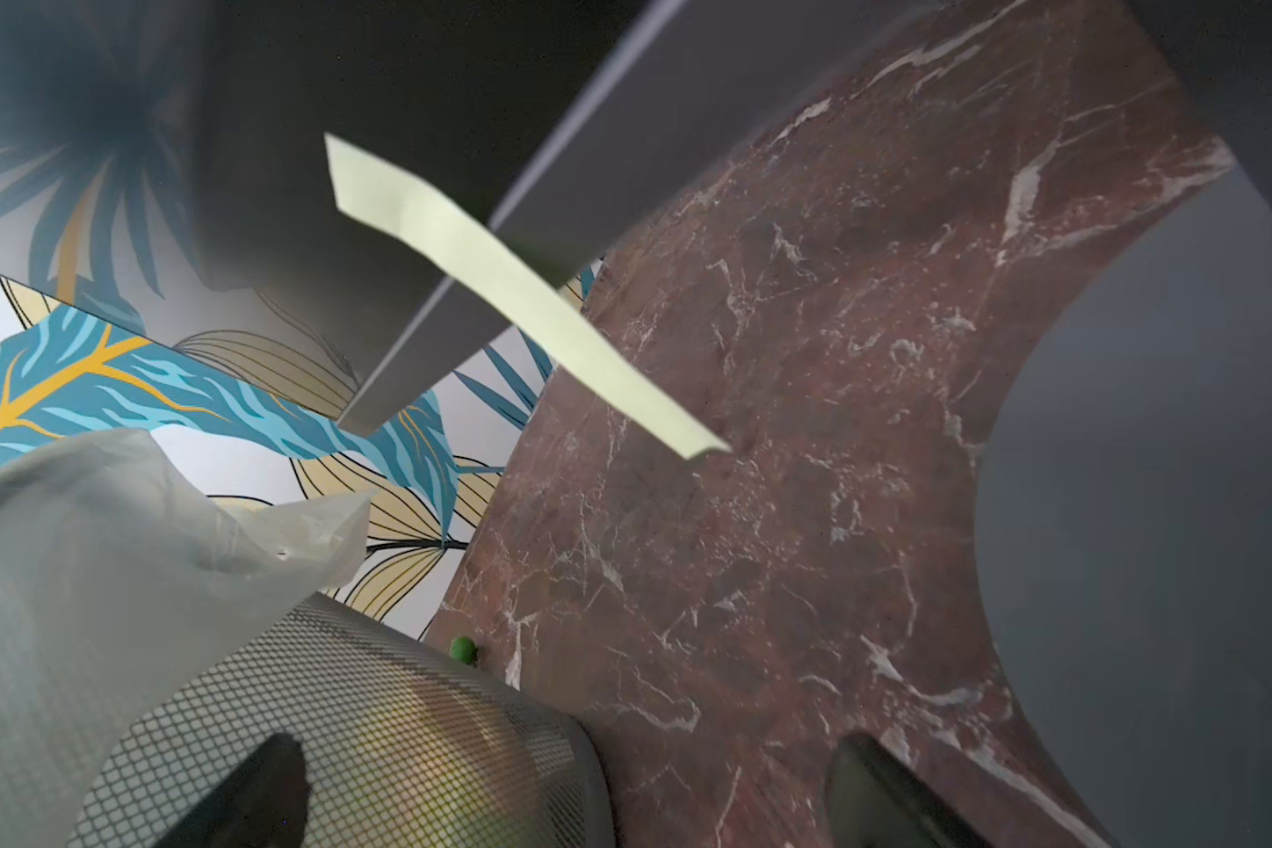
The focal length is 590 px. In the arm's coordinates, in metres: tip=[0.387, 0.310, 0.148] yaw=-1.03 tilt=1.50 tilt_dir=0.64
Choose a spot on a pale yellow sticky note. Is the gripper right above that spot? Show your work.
Pale yellow sticky note: pixel (381, 193)
Spot straight below the gripper: below the image
Offset right in the image: about 0.040 m
Offset up in the image: about 0.044 m
Image right, in the arm's axes = (cos(yaw), sin(yaw)) = (cos(-1.03), sin(-1.03)) = (0.515, -0.857)
Image up, in the arm's axes = (-sin(yaw), cos(yaw)) = (0.857, 0.515)
Move = offset right * image right + offset up * image up = 0.040 * (0.515, -0.857) + 0.044 * (0.857, 0.515) = (0.058, -0.012) m
Target = tip + move = (0.387, 0.310) + (0.058, -0.012) = (0.445, 0.298) m
Length of the move = sqrt(0.058^2 + (-0.012)^2) = 0.059 m
Lined up (within 0.02 m)? 0.059 >= 0.02, so no
